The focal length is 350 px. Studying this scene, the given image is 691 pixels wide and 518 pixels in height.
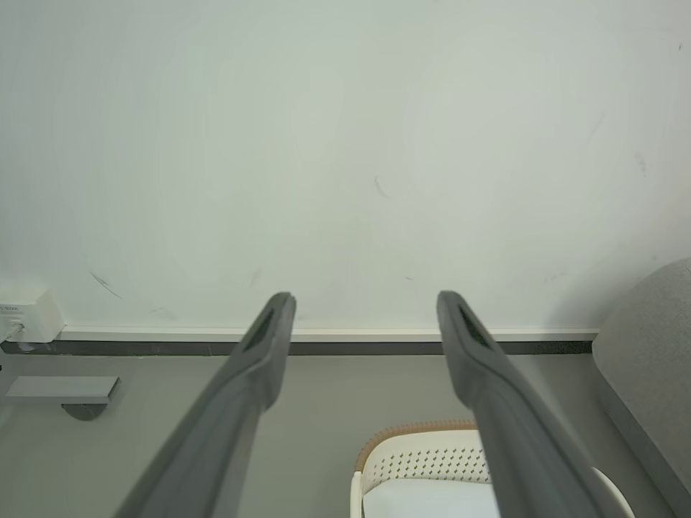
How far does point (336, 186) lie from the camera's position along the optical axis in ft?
1.850

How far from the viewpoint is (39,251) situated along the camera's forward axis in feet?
1.973

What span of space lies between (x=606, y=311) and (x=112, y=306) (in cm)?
101.1

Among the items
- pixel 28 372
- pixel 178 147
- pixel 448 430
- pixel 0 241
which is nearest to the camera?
pixel 448 430

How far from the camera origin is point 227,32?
1.490ft

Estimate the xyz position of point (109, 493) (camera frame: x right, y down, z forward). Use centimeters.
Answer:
(-34.9, 34.7, 49.8)

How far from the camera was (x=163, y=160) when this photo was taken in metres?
0.532

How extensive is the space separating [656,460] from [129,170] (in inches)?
35.94

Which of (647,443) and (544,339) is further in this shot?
(544,339)

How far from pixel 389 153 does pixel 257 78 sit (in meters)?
0.211

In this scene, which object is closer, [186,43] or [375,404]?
[186,43]

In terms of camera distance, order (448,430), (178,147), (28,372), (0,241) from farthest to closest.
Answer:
1. (28,372)
2. (0,241)
3. (178,147)
4. (448,430)

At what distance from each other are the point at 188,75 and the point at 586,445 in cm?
86.7

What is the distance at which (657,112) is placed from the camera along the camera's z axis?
0.518 metres

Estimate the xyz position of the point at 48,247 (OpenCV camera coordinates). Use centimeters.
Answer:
(-50.4, -1.9, 59.8)

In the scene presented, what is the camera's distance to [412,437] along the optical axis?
0.450 metres

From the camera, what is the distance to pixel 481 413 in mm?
74

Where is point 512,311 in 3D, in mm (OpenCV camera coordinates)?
(350, 110, 719)

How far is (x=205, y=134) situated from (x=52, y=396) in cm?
48.4

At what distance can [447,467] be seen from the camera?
1.589ft

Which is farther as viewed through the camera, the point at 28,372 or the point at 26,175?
the point at 28,372

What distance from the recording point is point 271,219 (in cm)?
58.9

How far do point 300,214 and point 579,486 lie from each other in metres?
0.558
